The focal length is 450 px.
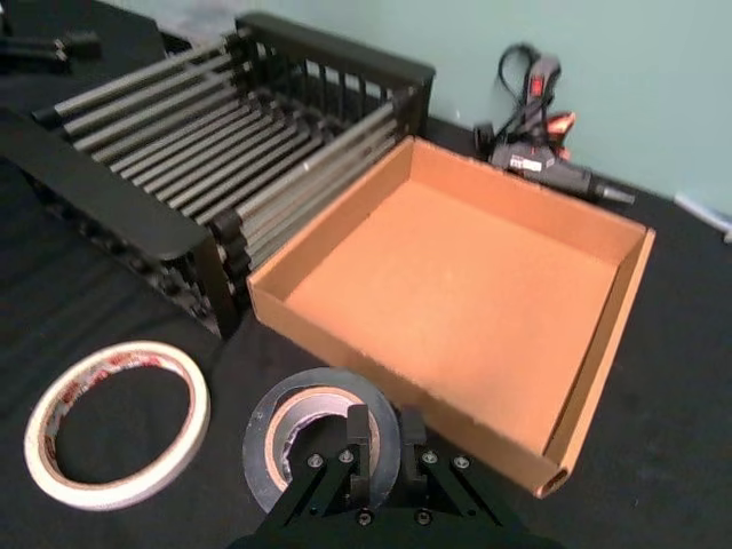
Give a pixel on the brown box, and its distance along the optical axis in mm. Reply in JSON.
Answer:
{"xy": [458, 264], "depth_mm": 339}

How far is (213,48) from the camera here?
0.42m

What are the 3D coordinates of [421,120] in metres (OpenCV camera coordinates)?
(0.044, -0.135, 0.377)

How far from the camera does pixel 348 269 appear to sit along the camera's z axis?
0.33 meters

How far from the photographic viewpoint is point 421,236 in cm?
35.8

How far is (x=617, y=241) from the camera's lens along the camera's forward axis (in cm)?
33.0

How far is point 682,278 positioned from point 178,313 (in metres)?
0.37

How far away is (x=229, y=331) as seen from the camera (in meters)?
0.29

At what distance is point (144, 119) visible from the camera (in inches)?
15.38

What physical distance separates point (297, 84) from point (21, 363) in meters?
0.34

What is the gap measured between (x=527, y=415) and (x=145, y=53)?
627mm

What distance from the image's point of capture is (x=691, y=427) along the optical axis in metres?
0.26

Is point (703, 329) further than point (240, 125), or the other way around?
point (240, 125)

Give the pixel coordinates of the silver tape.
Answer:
[286,412]

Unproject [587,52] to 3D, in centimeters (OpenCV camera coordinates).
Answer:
(17.9, -18.8, 36.5)

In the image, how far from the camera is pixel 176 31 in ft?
1.69

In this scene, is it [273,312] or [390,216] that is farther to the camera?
[390,216]

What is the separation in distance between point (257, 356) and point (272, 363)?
1.1cm

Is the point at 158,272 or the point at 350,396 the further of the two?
the point at 158,272
